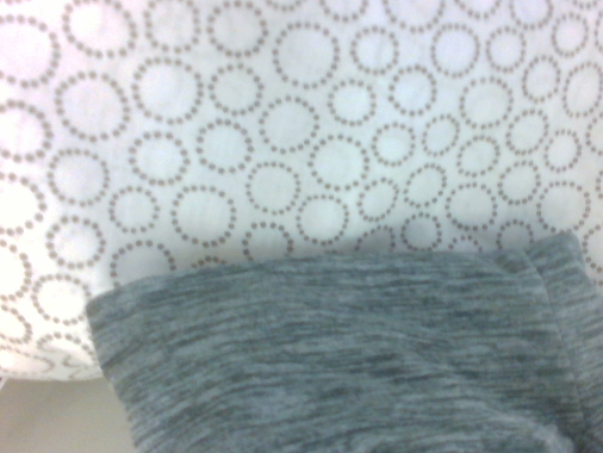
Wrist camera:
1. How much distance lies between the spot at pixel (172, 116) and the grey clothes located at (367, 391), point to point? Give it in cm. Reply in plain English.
As the crow flies, the spot at pixel (172, 116) to the grey clothes located at (367, 391) is 7.5 centimetres.
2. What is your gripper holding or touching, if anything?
No gripper is visible
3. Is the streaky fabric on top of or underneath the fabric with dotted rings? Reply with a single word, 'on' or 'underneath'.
On
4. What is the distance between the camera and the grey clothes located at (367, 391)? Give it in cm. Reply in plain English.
The picture puts the grey clothes located at (367, 391) at a depth of 15.9 centimetres.
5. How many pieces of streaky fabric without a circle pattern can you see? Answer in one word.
One
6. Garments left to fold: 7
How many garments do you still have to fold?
I still have 7 garments to fold.
